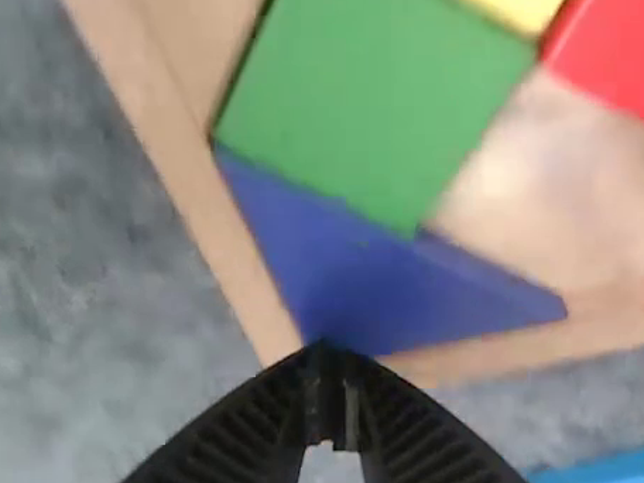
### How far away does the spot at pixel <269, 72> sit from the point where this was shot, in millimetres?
93 millimetres.

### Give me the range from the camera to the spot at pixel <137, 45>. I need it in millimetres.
93 millimetres.

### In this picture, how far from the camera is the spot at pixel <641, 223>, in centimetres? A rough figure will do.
11 centimetres.

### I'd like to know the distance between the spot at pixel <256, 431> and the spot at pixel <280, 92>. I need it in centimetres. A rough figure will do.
5 centimetres.

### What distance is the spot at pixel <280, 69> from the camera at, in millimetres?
92 millimetres.

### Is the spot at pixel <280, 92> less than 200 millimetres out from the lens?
Yes.

